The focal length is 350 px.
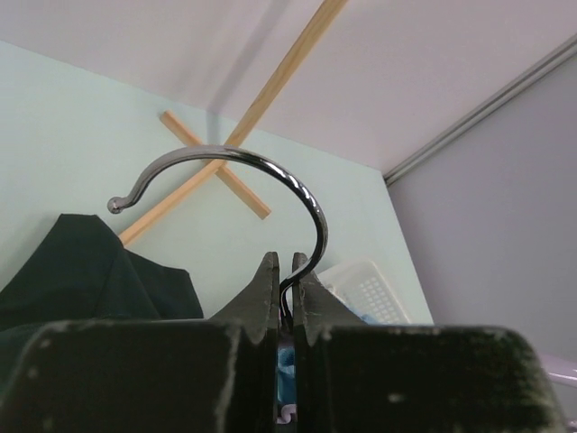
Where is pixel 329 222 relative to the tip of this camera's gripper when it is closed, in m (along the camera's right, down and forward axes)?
(0.089, -0.010, 0.664)

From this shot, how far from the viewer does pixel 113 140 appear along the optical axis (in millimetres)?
580

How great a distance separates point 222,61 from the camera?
0.649 meters

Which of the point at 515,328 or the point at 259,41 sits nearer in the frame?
the point at 259,41

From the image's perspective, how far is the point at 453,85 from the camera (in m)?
0.805

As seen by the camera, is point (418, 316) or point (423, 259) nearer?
point (418, 316)

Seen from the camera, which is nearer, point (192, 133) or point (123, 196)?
point (123, 196)

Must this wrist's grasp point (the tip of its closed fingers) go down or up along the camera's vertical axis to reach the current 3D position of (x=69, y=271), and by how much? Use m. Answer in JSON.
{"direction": "down", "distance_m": 0.044}

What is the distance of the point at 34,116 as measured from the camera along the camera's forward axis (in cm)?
52.0

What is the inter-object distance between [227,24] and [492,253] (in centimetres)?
74.9

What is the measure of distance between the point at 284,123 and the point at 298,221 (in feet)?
0.784

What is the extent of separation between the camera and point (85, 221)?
0.459m

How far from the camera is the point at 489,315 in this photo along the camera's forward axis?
0.807 metres

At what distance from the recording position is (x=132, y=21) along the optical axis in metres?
0.555

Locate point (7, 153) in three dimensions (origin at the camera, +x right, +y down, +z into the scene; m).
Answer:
(-0.386, -0.089, 0.475)

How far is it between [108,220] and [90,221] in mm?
49

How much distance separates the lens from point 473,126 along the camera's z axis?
912 millimetres

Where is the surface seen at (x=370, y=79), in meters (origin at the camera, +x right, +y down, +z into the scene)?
(0.167, -0.297, 0.747)

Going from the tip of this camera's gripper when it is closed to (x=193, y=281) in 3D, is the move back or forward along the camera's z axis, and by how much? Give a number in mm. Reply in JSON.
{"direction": "forward", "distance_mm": 394}

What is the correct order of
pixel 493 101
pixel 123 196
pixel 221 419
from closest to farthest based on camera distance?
pixel 221 419 → pixel 123 196 → pixel 493 101

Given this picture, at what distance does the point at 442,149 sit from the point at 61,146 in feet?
2.924

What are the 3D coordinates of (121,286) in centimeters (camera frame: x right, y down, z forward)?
(-21.1, 8.3, 43.4)

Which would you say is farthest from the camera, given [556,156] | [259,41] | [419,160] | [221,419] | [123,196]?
[419,160]

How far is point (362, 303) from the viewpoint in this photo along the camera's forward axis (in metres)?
0.682

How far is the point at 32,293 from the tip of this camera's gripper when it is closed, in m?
0.377

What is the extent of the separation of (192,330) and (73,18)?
67.8cm

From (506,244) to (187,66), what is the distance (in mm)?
781
